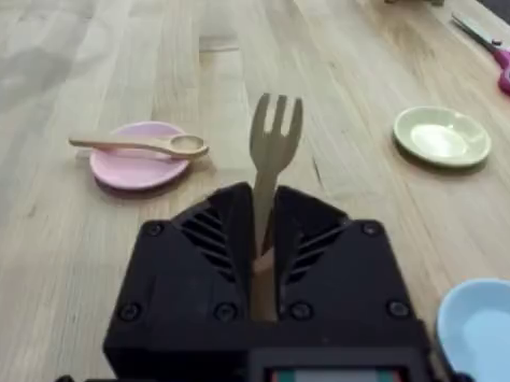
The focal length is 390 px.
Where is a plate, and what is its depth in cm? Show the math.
Pixel: (438, 133)
Edges: (395, 120), (488, 152)
Span in the image = √((488 − 395)² + (152 − 120)²) = 98 px
Real span ≈ 7.9 cm
Distance from the camera = focal length × real span ÷ span in the image = 390 × 7.9 ÷ 98 = 31.4 cm
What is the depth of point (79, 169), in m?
0.312
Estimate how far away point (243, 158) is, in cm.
32.5
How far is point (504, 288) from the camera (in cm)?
22.4
